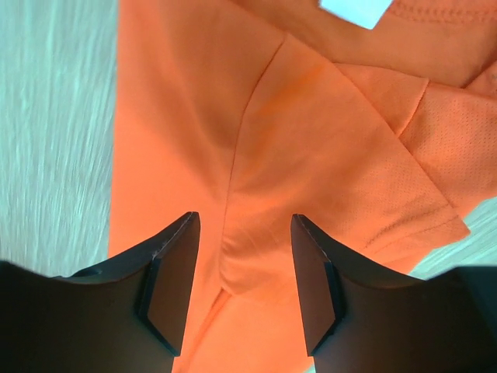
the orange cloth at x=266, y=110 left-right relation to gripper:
right
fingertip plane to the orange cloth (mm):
63
